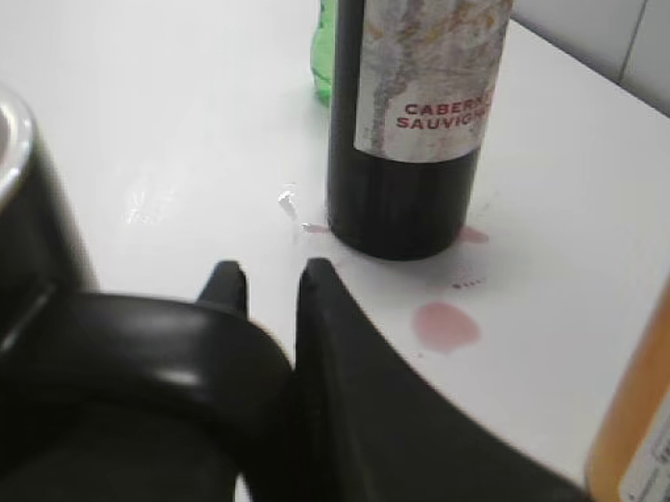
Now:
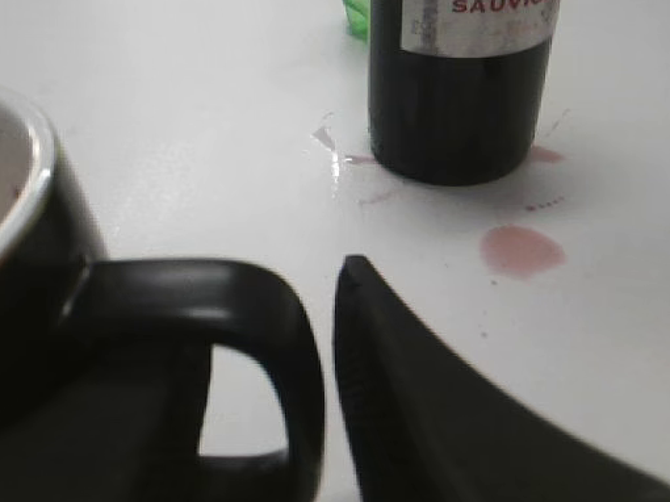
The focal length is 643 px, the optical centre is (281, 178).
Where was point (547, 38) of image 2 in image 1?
[475, 148]
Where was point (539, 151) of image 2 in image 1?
[469, 232]
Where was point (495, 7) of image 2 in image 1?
[432, 126]
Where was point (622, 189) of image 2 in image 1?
[533, 273]
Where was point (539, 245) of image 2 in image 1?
[460, 321]
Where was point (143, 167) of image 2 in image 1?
[125, 226]
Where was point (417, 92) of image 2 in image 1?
[366, 184]
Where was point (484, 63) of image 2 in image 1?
[422, 167]
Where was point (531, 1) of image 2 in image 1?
[461, 122]
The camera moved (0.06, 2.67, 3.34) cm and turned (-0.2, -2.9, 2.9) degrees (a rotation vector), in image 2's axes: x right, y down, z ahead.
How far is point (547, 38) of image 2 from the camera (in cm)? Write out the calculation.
Same point in image 1: (475, 148)
Lens distortion: small
Corrected for the turn = (475, 148) rotated by (0.2, 2.9, -2.9) degrees = (509, 134)
Parallax in y = 134 - 38 = 96 px
Pixels from centre = 134 - 178 = -44 px
Depth = (focal length * move down - pixels from centre * move ahead) / parallax = (643 * 2.67 - (-44) * 3.34) / 96 = (1716.81 - (-146.96)) / 96 = 1863.77 / 96 = 19.4 cm
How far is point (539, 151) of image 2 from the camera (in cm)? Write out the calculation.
Same point in image 1: (469, 232)
Lens distortion: small
Corrected for the turn = (469, 232) rotated by (0.2, 2.9, -2.9) degrees = (507, 220)
Parallax in y = 220 - 151 = 69 px
Pixels from centre = 220 - 178 = 42 px
Depth = (focal length * move down - pixels from centre * move ahead) / parallax = (643 * 2.67 - 42 * 3.34) / 69 = (1716.81 - 140.28) / 69 = 1576.53 / 69 = 22.8 cm
